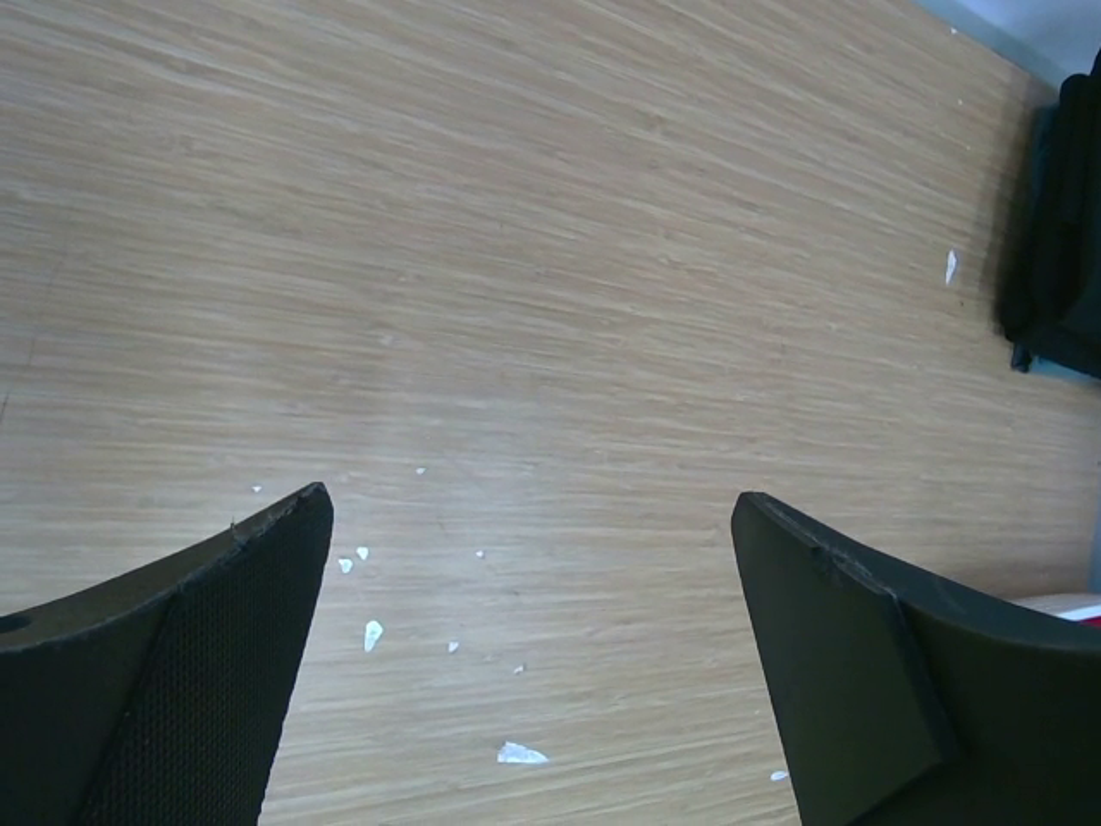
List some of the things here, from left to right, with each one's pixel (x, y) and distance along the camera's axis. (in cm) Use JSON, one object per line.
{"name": "white paper scrap", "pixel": [511, 752], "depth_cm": 39.9}
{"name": "black fabric bag", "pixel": [1050, 300], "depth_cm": 52.9}

